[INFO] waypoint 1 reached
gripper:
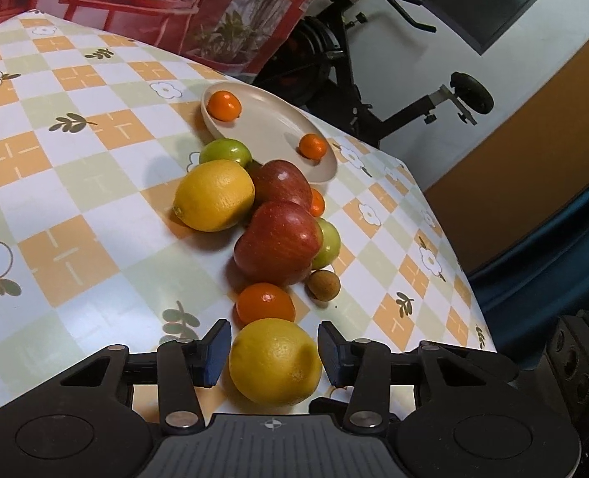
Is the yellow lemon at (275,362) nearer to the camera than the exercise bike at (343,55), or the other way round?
yellow lemon
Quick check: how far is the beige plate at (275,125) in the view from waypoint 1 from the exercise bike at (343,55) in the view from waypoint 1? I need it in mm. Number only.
1025
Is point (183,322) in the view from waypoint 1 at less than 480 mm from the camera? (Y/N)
Y
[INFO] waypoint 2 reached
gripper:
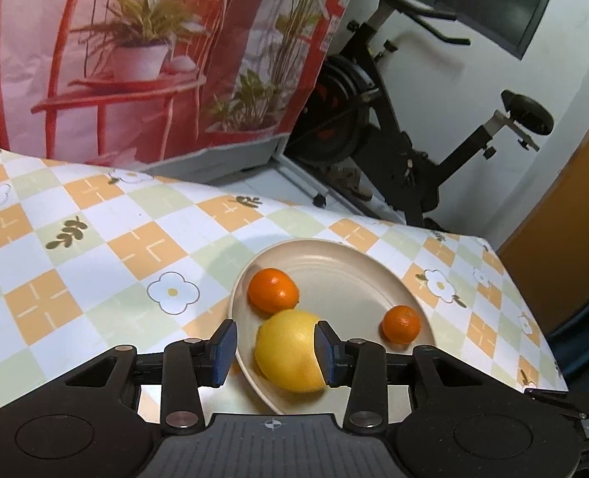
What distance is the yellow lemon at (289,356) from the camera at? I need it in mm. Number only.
184
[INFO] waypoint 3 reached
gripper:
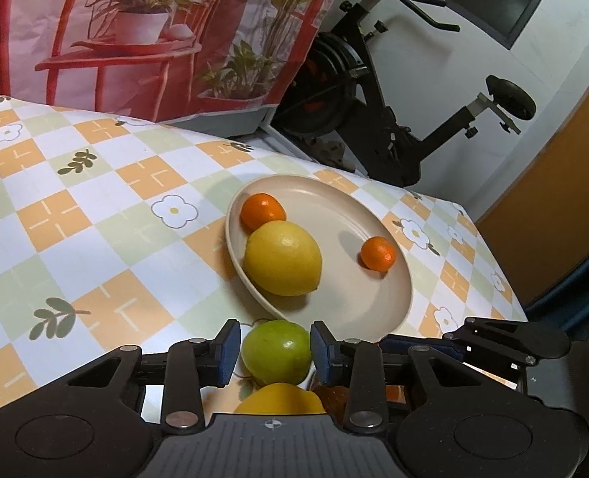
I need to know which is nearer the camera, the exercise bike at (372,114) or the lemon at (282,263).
lemon
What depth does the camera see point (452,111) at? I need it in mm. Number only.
1179
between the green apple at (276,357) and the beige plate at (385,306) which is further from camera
beige plate
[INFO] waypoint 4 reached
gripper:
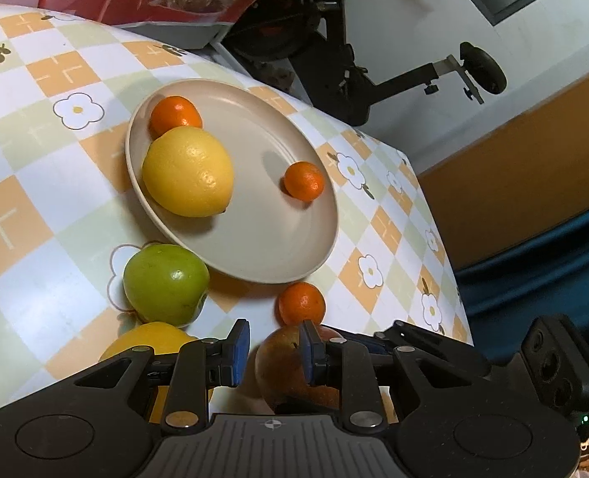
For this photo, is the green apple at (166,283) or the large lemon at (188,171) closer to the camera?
green apple
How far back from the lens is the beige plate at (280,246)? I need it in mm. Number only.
256
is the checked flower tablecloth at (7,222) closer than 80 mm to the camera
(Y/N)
N
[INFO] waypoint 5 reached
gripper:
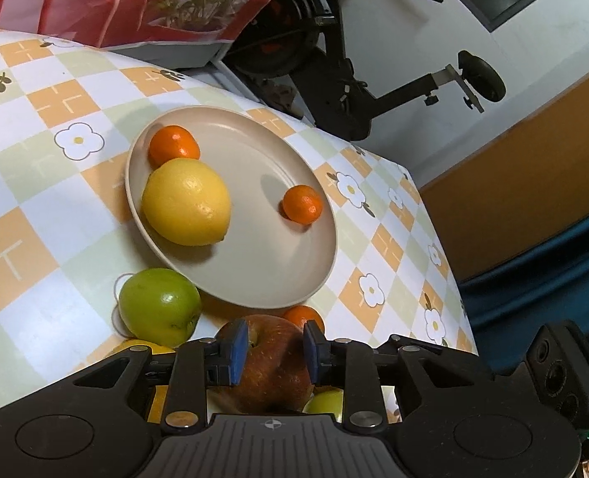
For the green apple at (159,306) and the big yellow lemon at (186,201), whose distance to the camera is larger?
big yellow lemon
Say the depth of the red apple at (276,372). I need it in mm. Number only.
140
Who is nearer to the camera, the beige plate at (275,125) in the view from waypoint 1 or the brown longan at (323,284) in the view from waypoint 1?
brown longan
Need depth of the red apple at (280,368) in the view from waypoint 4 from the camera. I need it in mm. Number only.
149
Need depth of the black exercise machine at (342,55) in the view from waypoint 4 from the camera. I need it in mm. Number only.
909
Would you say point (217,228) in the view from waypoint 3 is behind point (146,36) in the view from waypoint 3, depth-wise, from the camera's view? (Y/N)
N
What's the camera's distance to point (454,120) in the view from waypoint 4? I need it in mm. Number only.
1181
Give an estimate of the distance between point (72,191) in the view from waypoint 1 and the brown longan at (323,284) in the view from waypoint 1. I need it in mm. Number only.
218
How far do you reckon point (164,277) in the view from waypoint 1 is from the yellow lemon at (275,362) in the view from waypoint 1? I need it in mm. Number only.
105
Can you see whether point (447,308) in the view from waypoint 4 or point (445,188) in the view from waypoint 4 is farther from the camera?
point (445,188) in the view from waypoint 4
